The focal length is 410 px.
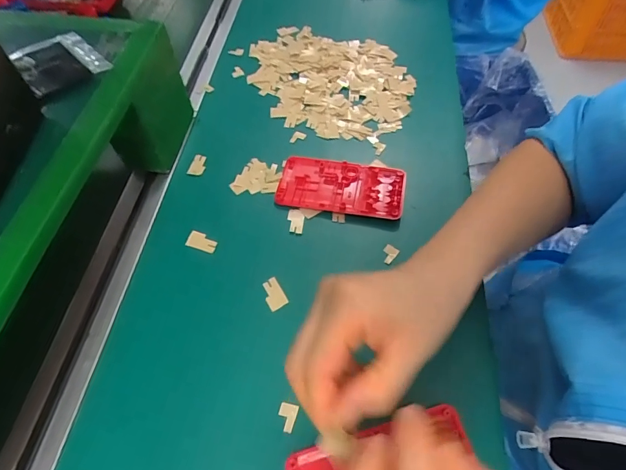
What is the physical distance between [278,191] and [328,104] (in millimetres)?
139

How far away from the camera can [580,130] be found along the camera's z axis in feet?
0.966

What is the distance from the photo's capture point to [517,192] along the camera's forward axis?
310mm

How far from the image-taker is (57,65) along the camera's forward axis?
34.3 centimetres

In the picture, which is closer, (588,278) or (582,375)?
(582,375)

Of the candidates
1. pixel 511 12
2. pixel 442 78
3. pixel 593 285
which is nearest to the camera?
pixel 593 285

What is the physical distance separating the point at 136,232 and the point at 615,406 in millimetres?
374

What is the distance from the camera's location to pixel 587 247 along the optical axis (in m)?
0.260

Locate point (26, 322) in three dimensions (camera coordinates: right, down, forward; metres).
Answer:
(-0.272, 0.084, 0.404)

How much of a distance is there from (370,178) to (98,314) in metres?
0.268

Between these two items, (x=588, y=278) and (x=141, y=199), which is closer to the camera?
(x=588, y=278)

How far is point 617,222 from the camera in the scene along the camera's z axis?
0.795 ft

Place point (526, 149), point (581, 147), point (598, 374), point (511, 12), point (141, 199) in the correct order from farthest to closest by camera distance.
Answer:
point (511, 12) > point (141, 199) > point (526, 149) > point (581, 147) > point (598, 374)

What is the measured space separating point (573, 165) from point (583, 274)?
89mm

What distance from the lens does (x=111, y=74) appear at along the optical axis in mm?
338

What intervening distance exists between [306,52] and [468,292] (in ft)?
1.334

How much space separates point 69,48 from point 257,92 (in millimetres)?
194

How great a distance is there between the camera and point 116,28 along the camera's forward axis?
0.373 m

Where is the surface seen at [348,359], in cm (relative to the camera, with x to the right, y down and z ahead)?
(1.8, 6.1, 19.7)

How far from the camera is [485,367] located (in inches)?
14.67

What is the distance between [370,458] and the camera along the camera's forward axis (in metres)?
0.163

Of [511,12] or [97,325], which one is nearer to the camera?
[97,325]

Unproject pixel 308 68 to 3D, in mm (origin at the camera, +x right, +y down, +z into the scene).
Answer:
(-4, -205, 501)
